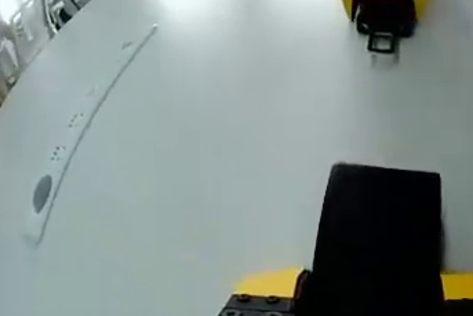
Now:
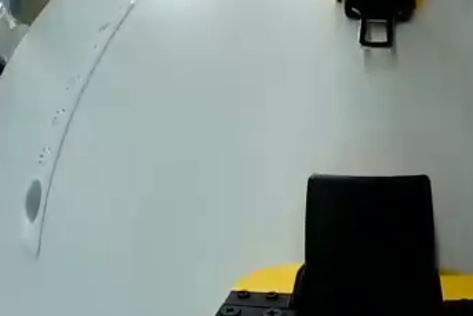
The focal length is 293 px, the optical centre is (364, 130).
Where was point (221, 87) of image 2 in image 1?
[238, 101]
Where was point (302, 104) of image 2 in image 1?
[314, 116]
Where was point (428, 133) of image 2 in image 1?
[430, 141]
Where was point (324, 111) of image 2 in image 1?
[334, 122]
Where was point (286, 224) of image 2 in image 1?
[294, 221]
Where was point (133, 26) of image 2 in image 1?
[154, 46]
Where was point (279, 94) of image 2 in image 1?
[292, 107]
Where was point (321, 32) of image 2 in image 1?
[333, 56]
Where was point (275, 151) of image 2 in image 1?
[287, 156]
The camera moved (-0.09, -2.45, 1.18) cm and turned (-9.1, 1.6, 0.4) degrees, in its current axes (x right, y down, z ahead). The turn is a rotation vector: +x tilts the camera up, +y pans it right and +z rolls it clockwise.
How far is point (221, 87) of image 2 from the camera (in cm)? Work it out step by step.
In image 1: (238, 101)
Lens distortion: too large to triangulate
Depth ≈ 19.2 cm
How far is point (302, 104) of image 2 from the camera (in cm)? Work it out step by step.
In image 1: (314, 116)
Lens distortion: small
With the camera's turn undone = (314, 116) rotated by (9.1, -1.6, -0.4) degrees = (304, 69)
Disparity in y = 69 - 104 = -35 px
Pixels from centre = 69 - 130 = -61 px
Depth = (focal length × move down - pixels from centre × move ahead) / disparity = (293 × (-2.45) - (-61) × 1.18) / (-35) = (-717.85 - (-71.98)) / (-35) = -645.87 / (-35) = 18.5 cm
